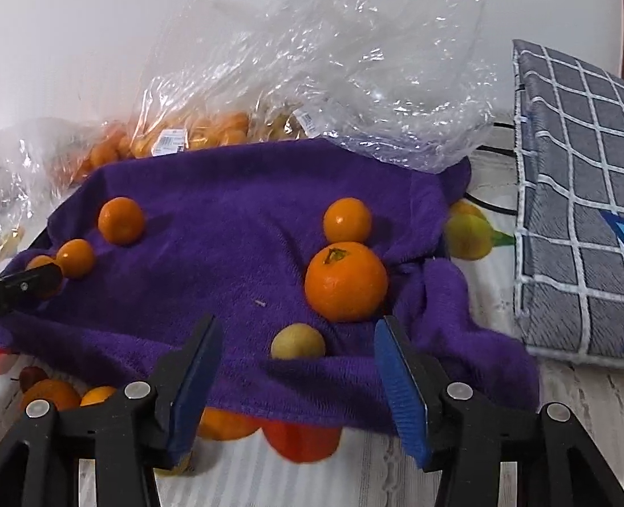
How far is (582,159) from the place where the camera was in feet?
0.675

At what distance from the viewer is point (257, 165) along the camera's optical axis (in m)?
0.300

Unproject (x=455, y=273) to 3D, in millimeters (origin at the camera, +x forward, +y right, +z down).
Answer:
(159, 69, 10)

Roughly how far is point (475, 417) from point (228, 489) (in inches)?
4.76

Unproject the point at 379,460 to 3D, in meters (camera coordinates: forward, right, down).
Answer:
(0.135, 0.030, 0.092)

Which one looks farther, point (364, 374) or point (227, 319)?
point (227, 319)

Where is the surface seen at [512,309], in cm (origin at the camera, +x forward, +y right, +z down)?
(17.7, 11.5, 3.4)

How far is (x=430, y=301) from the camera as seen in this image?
168mm

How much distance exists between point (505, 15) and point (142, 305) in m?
0.507

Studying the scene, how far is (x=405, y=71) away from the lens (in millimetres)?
262

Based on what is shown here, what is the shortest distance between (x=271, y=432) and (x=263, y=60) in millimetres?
366

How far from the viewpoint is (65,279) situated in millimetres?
246

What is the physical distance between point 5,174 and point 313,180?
0.417m

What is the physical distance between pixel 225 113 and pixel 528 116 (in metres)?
0.318

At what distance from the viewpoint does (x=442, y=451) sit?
0.203 ft

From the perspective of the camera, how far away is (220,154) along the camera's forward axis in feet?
0.996

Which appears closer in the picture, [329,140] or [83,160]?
[329,140]

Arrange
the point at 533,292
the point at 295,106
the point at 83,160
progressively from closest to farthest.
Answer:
the point at 533,292 < the point at 295,106 < the point at 83,160

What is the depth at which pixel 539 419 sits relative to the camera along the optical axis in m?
0.065

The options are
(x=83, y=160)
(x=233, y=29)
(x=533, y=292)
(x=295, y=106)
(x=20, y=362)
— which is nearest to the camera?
(x=533, y=292)

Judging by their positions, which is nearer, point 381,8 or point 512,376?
point 512,376

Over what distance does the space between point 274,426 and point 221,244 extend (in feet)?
0.465

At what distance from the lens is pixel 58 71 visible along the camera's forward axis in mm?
422
